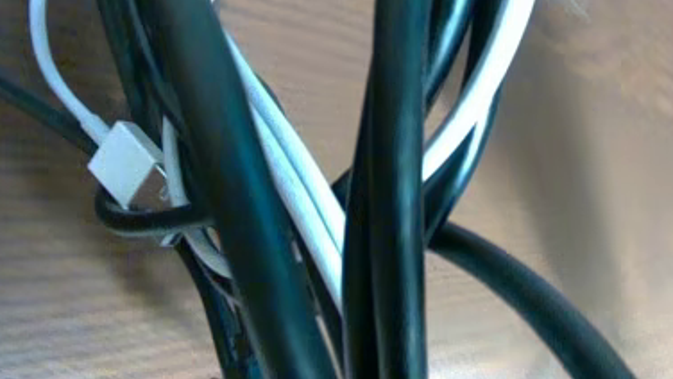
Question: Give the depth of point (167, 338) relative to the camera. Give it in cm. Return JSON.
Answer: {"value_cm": 16.4}

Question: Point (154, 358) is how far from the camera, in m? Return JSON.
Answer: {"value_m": 0.162}

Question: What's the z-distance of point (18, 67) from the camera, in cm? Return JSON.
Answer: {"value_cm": 14.0}

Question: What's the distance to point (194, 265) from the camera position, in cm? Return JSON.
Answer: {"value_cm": 16.4}

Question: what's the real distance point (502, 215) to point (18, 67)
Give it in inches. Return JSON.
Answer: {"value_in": 9.2}

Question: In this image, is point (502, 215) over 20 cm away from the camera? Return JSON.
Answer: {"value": true}

